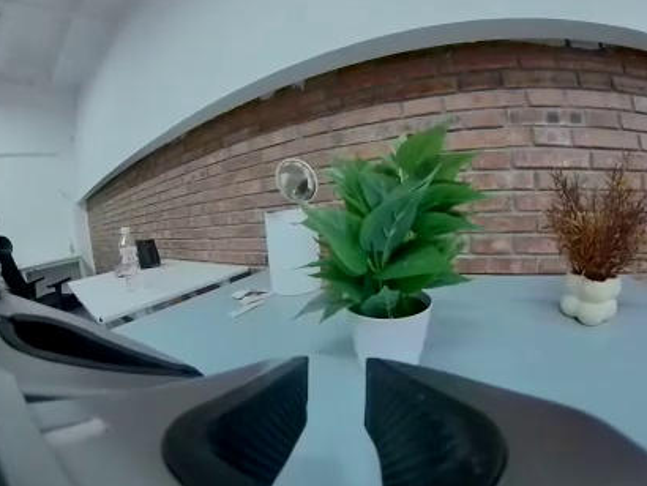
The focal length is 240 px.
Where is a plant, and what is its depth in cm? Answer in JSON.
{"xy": [390, 245], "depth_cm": 21.6}
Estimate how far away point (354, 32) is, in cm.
51.0
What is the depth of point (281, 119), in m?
0.79
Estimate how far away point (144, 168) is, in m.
1.27
